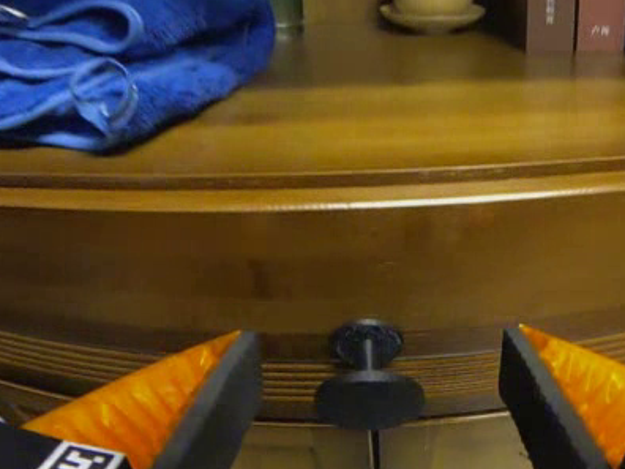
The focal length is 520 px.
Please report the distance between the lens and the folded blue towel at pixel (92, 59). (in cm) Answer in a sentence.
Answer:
From where the picture was taken, the folded blue towel at pixel (92, 59) is about 20.6 centimetres away.
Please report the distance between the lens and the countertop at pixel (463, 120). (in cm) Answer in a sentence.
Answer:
From where the picture was taken, the countertop at pixel (463, 120) is about 20.4 centimetres away.
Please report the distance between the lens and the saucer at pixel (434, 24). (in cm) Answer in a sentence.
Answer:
From where the picture was taken, the saucer at pixel (434, 24) is about 36.2 centimetres away.
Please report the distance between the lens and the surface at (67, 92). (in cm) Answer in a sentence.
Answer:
From where the picture was taken, the surface at (67, 92) is about 19.5 centimetres away.
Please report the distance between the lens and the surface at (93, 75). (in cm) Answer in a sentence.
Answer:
From where the picture was taken, the surface at (93, 75) is about 20.4 centimetres away.
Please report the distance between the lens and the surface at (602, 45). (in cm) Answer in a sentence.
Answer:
From where the picture was taken, the surface at (602, 45) is about 29.8 centimetres away.
